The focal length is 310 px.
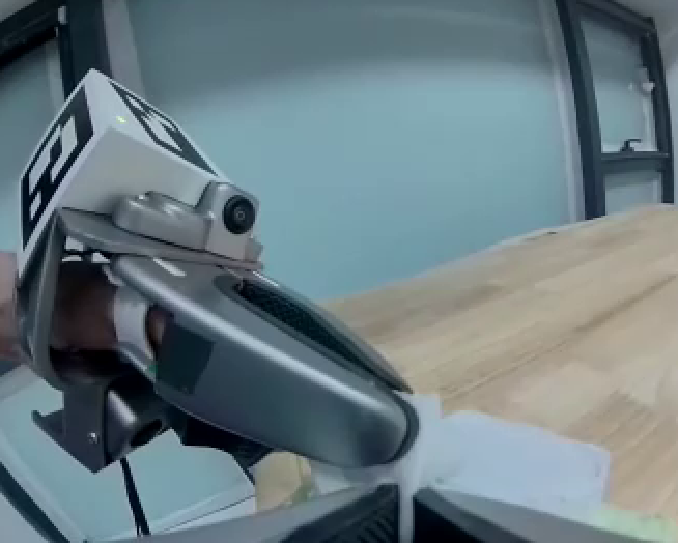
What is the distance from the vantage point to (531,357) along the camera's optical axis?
25.6 centimetres

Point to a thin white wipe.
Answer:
(405, 523)

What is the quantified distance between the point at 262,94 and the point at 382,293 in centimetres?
71.5

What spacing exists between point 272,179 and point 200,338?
932mm

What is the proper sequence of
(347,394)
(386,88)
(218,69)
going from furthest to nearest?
(386,88)
(218,69)
(347,394)

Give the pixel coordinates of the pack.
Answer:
(531,469)

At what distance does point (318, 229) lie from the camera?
100.6 centimetres

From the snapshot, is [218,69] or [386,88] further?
[386,88]

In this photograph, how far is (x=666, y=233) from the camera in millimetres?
502

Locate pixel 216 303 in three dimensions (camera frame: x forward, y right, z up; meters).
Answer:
(0.096, -0.038, -0.009)

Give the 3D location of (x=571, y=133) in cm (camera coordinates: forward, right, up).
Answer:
(118.3, 101.7, 68.7)

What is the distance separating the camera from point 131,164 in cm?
10.8

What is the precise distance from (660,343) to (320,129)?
977mm

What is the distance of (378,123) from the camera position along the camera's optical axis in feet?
3.275

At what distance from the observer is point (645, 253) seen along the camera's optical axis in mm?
421

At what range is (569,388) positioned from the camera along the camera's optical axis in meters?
0.198

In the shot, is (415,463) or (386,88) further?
(386,88)

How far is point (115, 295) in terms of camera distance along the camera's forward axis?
0.338ft

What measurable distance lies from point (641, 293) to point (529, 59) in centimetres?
127.8
